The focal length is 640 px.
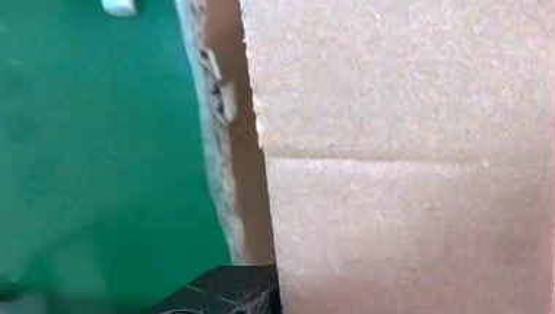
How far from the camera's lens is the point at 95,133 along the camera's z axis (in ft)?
4.650

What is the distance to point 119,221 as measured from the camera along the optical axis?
1.502 meters

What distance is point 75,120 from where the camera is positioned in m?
1.428

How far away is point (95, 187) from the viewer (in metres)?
1.489

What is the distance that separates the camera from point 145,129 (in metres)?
1.343

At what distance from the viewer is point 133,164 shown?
1.401 metres

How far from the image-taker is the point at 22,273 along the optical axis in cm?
175.5

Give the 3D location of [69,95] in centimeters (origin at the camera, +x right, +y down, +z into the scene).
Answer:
(-42.4, -12.3, 140.3)

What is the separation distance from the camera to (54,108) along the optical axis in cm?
144.1

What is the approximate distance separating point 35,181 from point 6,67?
27.2 centimetres

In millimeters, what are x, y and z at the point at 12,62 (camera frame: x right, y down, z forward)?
(-547, -194, 1439)

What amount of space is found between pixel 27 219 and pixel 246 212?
148.7 centimetres

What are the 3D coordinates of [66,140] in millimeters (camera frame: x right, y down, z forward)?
(-453, -31, 1467)

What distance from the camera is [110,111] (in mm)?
1370

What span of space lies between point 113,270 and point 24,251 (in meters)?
0.283
